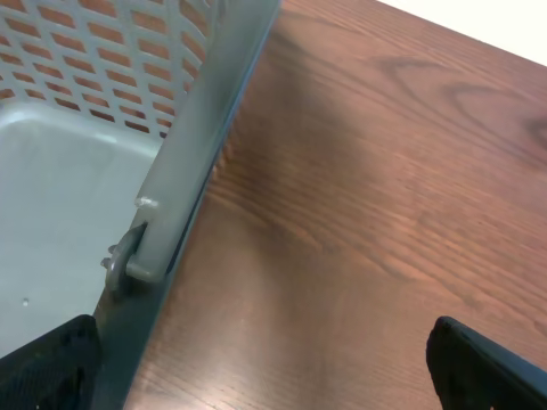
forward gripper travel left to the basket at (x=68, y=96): 10.9 inches
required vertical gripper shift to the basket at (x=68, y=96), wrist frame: up by 0.6 inches
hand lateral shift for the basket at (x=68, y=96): left by 7.0 inches
